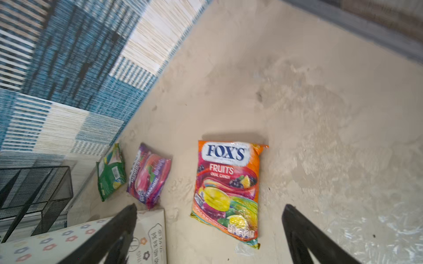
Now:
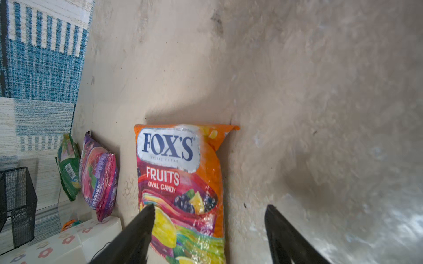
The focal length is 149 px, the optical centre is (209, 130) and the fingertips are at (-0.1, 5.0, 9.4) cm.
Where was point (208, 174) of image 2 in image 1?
[254, 166]
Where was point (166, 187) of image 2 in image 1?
[223, 176]
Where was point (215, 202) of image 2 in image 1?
[256, 181]
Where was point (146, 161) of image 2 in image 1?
[210, 160]
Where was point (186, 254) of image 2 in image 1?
[236, 213]
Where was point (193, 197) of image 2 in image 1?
[243, 179]
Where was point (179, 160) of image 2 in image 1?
[234, 160]
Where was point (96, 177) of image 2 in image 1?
[154, 174]
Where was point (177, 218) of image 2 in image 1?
[231, 192]
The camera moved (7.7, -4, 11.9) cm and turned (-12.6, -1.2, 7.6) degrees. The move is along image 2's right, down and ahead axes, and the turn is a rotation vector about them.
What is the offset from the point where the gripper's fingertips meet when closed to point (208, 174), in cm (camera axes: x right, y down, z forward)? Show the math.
In image 1: (254, 166)
Lens distortion: small
With the camera's turn undone = (254, 166) rotated by (12.6, 1.2, -7.6) degrees = (258, 126)
Parallax in x = 258 - 208 = 50 px
Pixels from centre = 258 - 209 = 49 px
Depth = (focal length * move right - pixels from centre * move ahead) / parallax = (149 * 7.7 - 49 * 11.9) / 50 = (1147.3 - 583.1) / 50 = 564.2 / 50 = 11.3 cm
Right of the camera ≈ 0.0 cm
Down from the camera ≈ 3.1 cm
Offset = (right, down, depth) - fingertips = (0.0, 3.1, 11.3) - (-0.1, 5.0, 9.4) = (0.1, -1.9, 1.9) cm
Between the fingers? no
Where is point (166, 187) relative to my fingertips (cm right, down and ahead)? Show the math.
In image 1: (223, 176)
Lens distortion: small
With the camera's turn undone = (223, 176) rotated by (12.6, 1.2, -7.6) degrees = (229, 140)
Parallax in x = 229 - 166 = 63 px
Pixels from centre = 229 - 209 = 20 px
Depth = (focal length * move right - pixels from centre * move ahead) / parallax = (149 * 7.7 - 20 * 11.9) / 63 = (1147.3 - 238) / 63 = 909.3 / 63 = 14.4 cm
Right of the camera ≈ -4.2 cm
Down from the camera ≈ 5.2 cm
Offset = (right, down, depth) - fingertips = (-4.2, 5.2, 14.4) - (-0.1, 5.0, 9.4) = (-4.1, 0.2, 5.0) cm
Between the fingers? no
